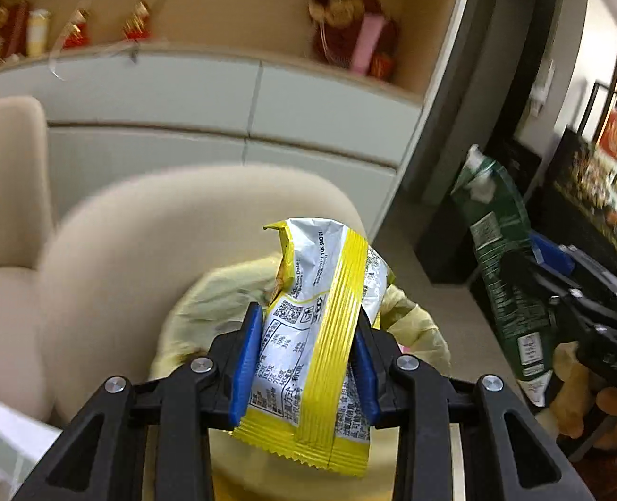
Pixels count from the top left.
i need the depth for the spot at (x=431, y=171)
The spot at (x=431, y=171) sits about 92.5in away.
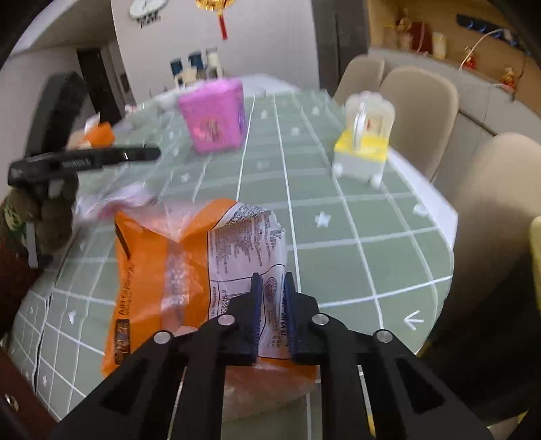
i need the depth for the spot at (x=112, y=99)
The spot at (x=112, y=99) sits about 100.1in away.
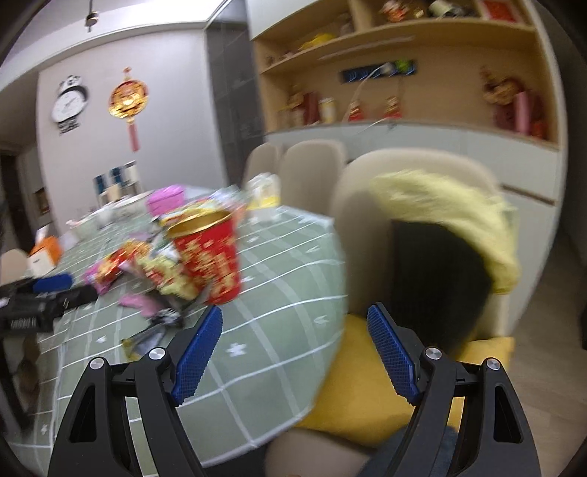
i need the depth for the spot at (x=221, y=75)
The spot at (x=221, y=75) sits about 63.9in away.
